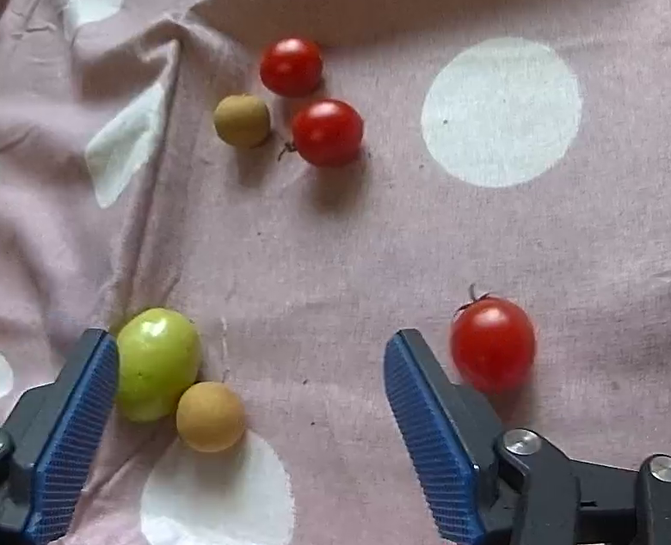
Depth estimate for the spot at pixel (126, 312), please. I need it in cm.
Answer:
21.1
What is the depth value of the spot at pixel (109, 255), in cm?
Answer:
21.3
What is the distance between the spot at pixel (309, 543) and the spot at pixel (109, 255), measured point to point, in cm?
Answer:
14.3
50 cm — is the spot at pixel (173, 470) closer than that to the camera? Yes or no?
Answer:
Yes.
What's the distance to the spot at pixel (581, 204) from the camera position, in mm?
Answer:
174
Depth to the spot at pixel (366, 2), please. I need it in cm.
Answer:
22.7
